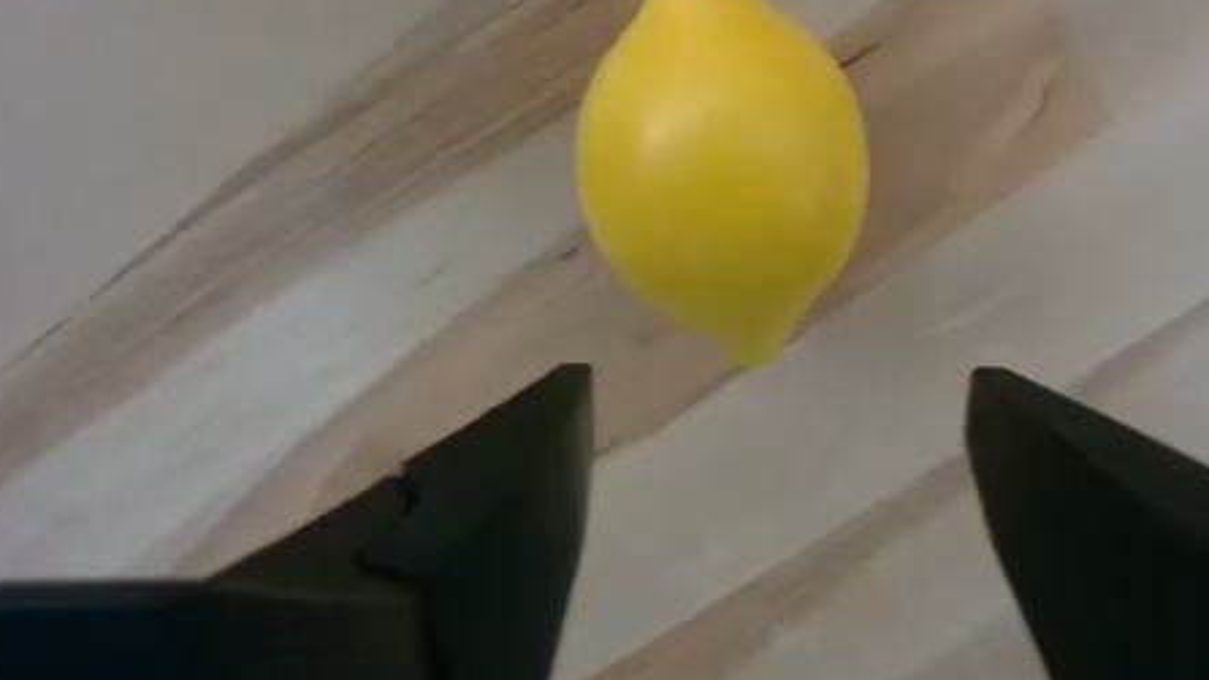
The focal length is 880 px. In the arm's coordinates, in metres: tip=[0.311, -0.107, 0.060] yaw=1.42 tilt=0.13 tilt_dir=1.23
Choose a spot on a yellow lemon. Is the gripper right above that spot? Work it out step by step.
Yellow lemon: at (719, 161)
Spot straight below the gripper: (741, 291)
Offset right in the image ~ -0.003 m
Offset up in the image ~ 0.021 m
Image right, in the arm's axes = (cos(yaw), sin(yaw)) = (cos(1.42), sin(1.42)) = (0.150, 0.989)
Image up, in the arm's axes = (-sin(yaw), cos(yaw)) = (-0.989, 0.150)
Move = offset right * image right + offset up * image up = -0.003 * (0.150, 0.989) + 0.021 * (-0.989, 0.150) = (-0.021, 0.000) m
Goal = tip + move = (0.311, -0.107) + (-0.021, 0.000) = (0.290, -0.107) m
Length of the move = sqrt((-0.021)**2 + 0.000**2) = 0.021 m
Lined up (within 0.02 m)? 0.021 >= 0.02, so no
